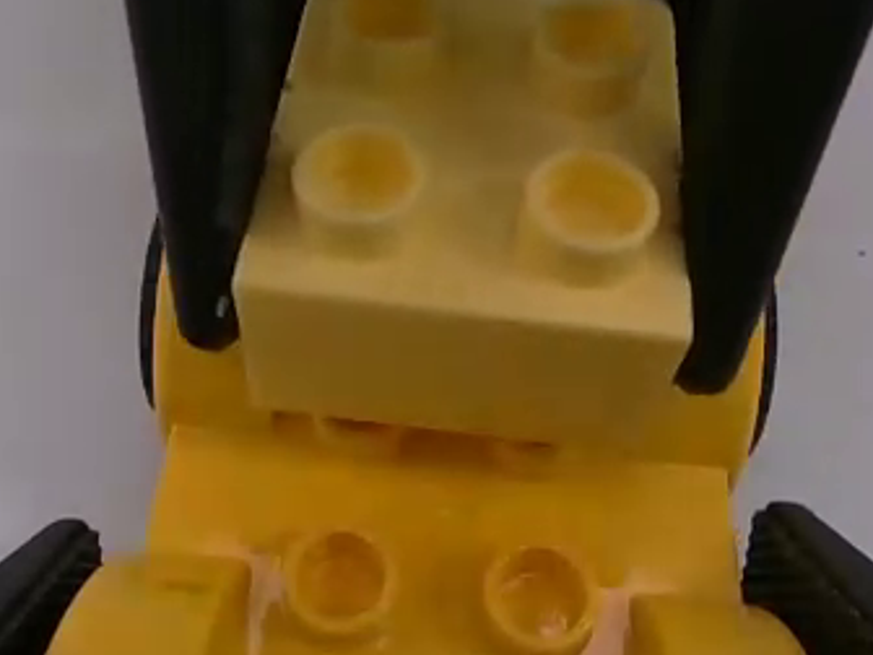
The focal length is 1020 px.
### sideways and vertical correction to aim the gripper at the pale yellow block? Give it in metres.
right 0.003 and up 0.040

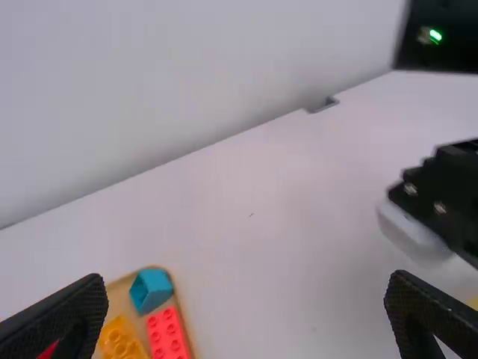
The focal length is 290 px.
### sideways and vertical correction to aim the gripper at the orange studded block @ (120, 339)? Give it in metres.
left 0.119 and down 0.182

